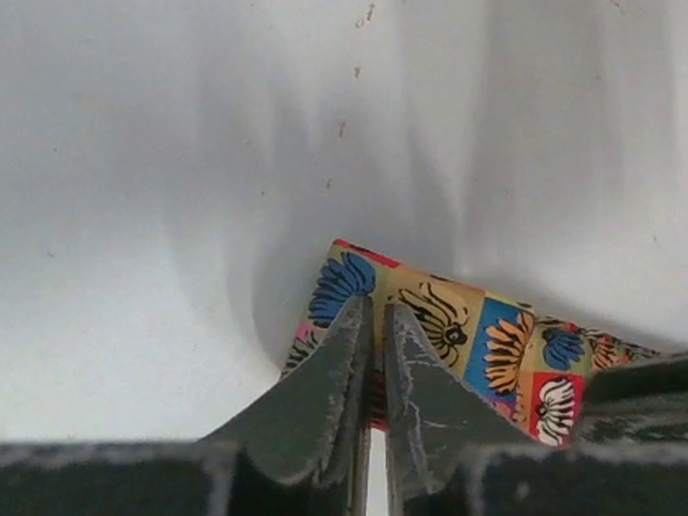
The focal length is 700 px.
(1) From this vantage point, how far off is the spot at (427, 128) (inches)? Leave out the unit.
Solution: 7.5
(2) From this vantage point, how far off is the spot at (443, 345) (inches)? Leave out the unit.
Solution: 7.3
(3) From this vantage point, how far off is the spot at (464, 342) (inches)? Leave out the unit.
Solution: 7.4
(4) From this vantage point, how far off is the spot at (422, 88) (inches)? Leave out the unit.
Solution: 7.5
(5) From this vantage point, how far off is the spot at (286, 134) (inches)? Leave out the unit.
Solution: 6.7
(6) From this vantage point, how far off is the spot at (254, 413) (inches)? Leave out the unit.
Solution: 3.5
